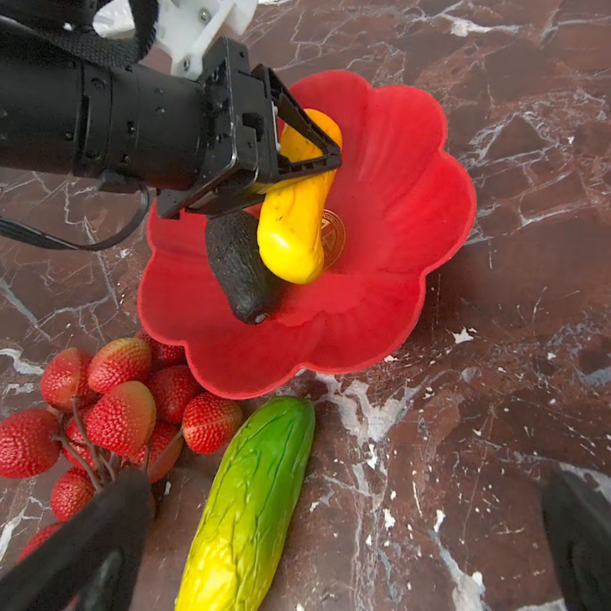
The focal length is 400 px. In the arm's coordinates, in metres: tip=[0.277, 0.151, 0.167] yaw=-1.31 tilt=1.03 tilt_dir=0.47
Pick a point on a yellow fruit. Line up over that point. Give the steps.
Yellow fruit: pixel (291, 234)
Going straight down, the gripper lands at: (430, 500)
Error right in the image ≈ -0.064 m
Error up in the image ≈ 0.141 m
Image right, in the arm's axes = (cos(yaw), sin(yaw)) = (cos(-1.31), sin(-1.31)) = (0.258, -0.966)
Image up, in the arm's axes = (-sin(yaw), cos(yaw)) = (0.966, 0.258)
Move = error right × image right + error up × image up = -0.064 × (0.258, -0.966) + 0.141 × (0.966, 0.258) = (0.120, 0.098) m
New position = tip + move = (0.277, 0.151) + (0.120, 0.098) = (0.397, 0.249) m
Distance to move = √(0.120² + 0.098²) = 0.155 m
Lined up already (within 0.02 m)? 0.155 ≥ 0.02, so no
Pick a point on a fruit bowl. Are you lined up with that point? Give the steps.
Fruit bowl: pixel (403, 182)
Going straight down, the gripper lands at: (430, 500)
Error right in the image ≈ 0.005 m (as if seen from straight overhead; perspective puts the point's pixel left of the landing spot)
Error up in the image ≈ 0.201 m
Image right, in the arm's axes = (cos(yaw), sin(yaw)) = (cos(-1.31), sin(-1.31)) = (0.258, -0.966)
Image up, in the arm's axes = (-sin(yaw), cos(yaw)) = (0.966, 0.258)
Move = error right × image right + error up × image up = 0.005 × (0.258, -0.966) + 0.201 × (0.966, 0.258) = (0.195, 0.047) m
New position = tip + move = (0.277, 0.151) + (0.195, 0.047) = (0.472, 0.198) m
Distance to move = √(0.195² + 0.047²) = 0.201 m
Lined up (within 0.02 m)? 0.201 ≥ 0.02, so no
